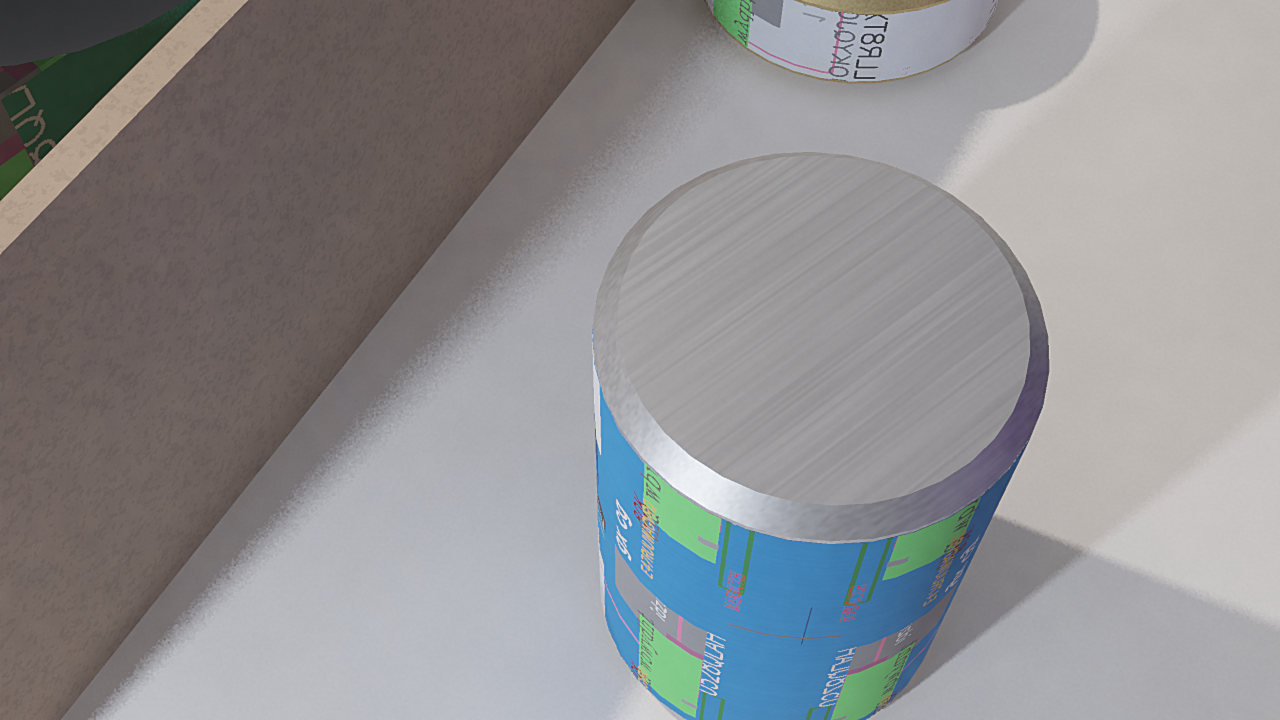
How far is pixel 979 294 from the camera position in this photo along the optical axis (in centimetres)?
25.2

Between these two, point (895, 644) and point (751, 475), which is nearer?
point (751, 475)

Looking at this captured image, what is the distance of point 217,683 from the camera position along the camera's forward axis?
331mm

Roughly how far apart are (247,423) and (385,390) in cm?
3.8

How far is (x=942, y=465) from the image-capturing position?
0.773 ft

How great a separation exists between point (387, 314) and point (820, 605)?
0.531ft

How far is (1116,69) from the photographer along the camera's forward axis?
0.421 metres

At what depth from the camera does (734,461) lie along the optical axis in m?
0.236

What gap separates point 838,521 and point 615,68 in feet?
0.710

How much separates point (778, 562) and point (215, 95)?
12.8 cm

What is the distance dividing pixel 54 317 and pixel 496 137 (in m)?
0.151

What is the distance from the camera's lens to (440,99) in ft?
1.157

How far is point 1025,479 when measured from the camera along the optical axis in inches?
14.07

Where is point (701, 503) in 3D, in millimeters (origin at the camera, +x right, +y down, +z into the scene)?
(9, 22, 236)

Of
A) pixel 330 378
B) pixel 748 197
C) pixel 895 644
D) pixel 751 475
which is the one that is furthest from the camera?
pixel 330 378

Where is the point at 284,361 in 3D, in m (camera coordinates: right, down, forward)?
(-0.078, 0.000, 0.343)

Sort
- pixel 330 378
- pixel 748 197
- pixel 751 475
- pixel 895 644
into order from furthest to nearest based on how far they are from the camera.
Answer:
pixel 330 378, pixel 895 644, pixel 748 197, pixel 751 475

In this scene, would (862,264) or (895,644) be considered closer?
(862,264)

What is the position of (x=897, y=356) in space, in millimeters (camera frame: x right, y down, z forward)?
(41, -1, 245)

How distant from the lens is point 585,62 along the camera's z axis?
0.420 m

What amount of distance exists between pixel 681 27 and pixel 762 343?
7.94 inches

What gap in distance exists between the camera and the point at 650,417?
239 mm

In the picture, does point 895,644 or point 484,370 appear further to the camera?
point 484,370
